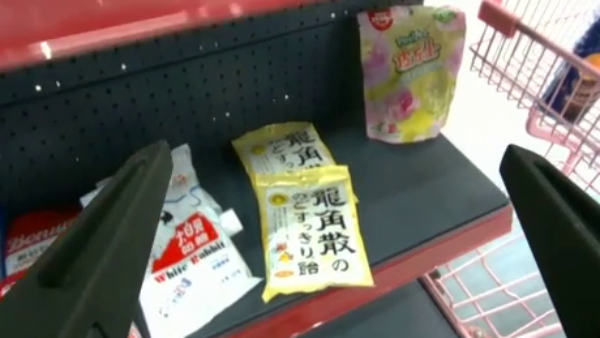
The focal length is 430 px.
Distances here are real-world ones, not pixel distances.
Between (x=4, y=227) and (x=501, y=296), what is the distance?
1030 mm

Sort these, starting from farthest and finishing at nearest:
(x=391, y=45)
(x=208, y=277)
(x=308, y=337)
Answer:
(x=308, y=337) → (x=391, y=45) → (x=208, y=277)

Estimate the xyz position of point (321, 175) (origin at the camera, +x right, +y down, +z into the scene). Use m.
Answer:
(0.031, 0.010, 0.604)

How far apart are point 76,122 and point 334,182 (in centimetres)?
34.5

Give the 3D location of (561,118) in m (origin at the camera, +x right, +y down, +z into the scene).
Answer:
(0.342, -0.066, 0.549)

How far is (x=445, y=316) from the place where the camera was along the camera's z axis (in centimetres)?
87.7

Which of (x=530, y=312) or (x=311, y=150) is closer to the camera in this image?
(x=311, y=150)

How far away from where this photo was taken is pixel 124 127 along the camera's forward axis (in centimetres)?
58.0

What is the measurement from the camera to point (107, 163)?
603 millimetres

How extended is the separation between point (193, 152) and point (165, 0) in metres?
0.48

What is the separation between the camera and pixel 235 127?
26.11 inches

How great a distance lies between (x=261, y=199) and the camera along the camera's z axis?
0.57m

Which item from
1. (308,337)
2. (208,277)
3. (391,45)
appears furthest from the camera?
(308,337)

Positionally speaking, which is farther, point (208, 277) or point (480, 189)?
point (480, 189)

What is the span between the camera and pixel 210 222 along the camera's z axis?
0.52 meters

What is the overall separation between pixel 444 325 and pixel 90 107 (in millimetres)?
764

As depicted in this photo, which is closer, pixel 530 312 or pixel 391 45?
pixel 391 45

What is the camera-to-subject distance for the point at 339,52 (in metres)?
0.65

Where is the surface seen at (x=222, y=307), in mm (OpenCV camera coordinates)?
(-88, 158, 483)

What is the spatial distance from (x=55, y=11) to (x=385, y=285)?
475mm

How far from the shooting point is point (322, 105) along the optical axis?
706 millimetres

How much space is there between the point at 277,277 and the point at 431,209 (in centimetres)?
24.2

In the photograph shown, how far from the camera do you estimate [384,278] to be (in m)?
0.54
